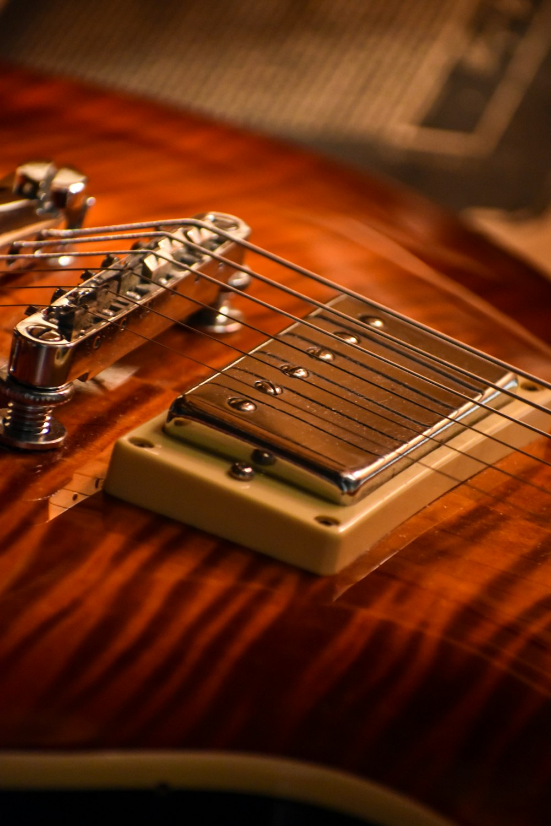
What's the distance to the chrome hardware at (340, 405) from the camera position? Reply in plain English.
=> The chrome hardware at (340, 405) sits about 29.8 centimeters away.
please estimate depth for the spot at pixel (217, 413)
Reply in plain English.
=> It's about 28.4 centimeters away.
Guess how far the spot at pixel (2, 571) is from the lens. Reply in plain English.
=> The spot at pixel (2, 571) sits about 26.3 centimeters away.
distance camera the spot at pixel (378, 413)
Reply in plain English.
=> 29.8 centimeters or so.
Depth estimate for the spot at pixel (511, 541), please. Reply in plain English.
=> 29.0 centimeters.
